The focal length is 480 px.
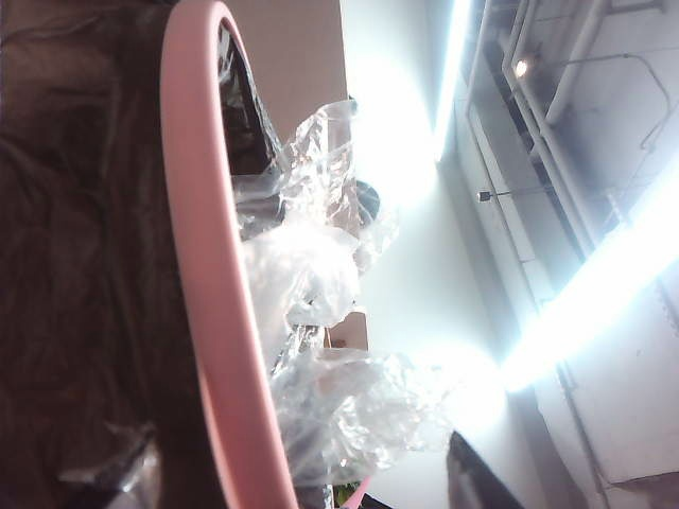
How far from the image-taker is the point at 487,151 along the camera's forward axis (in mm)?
5244

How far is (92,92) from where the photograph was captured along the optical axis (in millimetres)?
127

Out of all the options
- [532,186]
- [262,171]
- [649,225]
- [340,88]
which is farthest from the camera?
[532,186]

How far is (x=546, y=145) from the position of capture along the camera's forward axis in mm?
4465

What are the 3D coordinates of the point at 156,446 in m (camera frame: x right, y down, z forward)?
(-0.037, 0.036, 0.092)

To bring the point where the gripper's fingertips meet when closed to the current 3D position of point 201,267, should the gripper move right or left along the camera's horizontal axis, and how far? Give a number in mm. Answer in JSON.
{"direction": "left", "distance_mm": 24}

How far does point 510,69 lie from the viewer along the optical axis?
16.109ft

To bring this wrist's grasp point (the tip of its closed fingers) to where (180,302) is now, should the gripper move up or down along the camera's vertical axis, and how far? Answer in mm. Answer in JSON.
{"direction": "up", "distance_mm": 27}

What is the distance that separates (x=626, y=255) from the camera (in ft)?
9.356

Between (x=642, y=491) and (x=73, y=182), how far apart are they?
4300mm

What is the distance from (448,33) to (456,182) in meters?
1.671

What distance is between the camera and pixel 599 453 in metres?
3.637

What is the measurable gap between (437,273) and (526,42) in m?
2.427

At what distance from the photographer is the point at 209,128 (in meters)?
0.120

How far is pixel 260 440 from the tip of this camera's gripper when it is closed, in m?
0.021

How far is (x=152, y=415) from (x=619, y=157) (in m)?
4.191

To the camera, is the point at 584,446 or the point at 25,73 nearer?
the point at 25,73

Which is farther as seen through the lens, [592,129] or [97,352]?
[592,129]

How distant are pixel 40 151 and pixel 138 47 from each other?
38 mm

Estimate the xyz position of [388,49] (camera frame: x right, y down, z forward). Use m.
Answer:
(0.459, -2.360, 5.518)

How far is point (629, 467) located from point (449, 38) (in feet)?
14.393

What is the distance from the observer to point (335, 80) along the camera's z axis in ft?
2.022

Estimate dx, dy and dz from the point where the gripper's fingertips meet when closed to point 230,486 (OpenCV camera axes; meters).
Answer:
(-0.018, 0.015, 0.016)

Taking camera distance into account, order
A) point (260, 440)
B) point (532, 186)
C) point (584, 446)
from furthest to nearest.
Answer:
point (532, 186) > point (584, 446) > point (260, 440)

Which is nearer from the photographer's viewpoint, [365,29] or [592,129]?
[592,129]

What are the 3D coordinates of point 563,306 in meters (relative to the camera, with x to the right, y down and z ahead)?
(1.639, 0.390, 3.683)

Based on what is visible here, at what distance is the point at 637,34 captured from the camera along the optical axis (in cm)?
326.7
